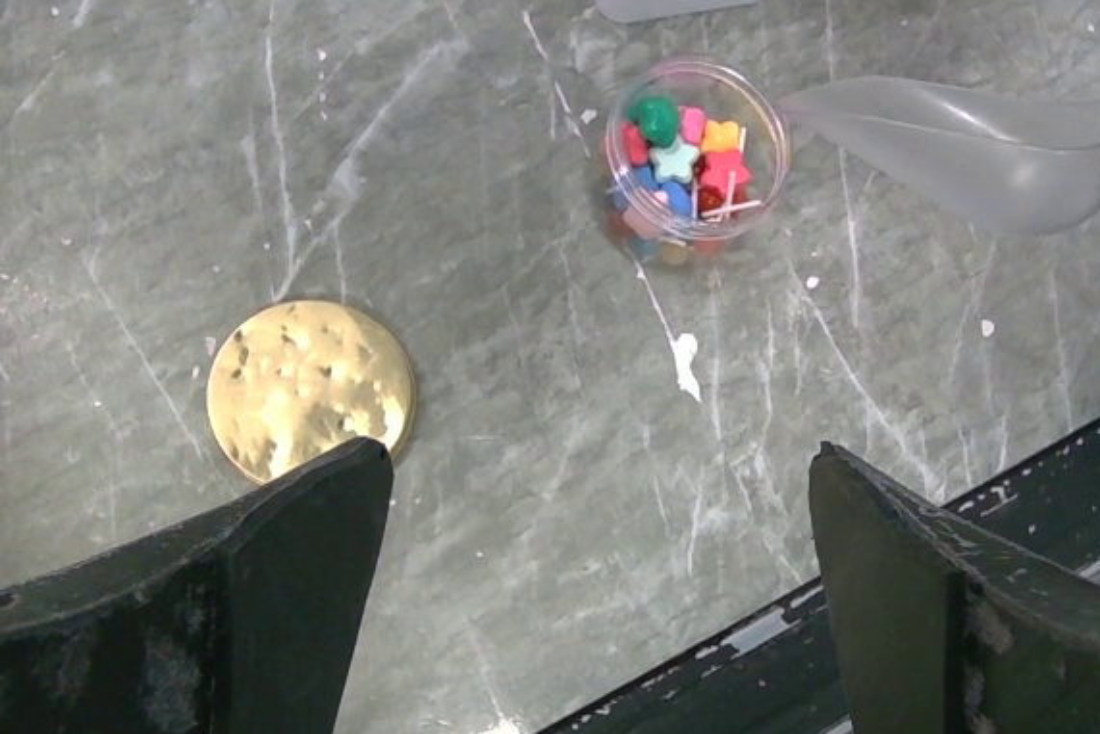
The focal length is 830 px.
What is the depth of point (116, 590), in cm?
7.8
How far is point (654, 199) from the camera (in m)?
0.372
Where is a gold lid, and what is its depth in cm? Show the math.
Position in the image: (311, 382)
Opposite edges: (208, 407), (410, 363)
Size in the image = sqrt((410 - 208)^2 + (407 - 363)^2) = 207 px
True size ≈ 8.3 cm
Distance from the camera = focal length * true size / size in the image = 830 * 8.3 / 207 = 33.3 cm
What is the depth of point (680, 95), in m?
0.429
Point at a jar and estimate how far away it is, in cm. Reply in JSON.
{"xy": [663, 235], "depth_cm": 37.7}
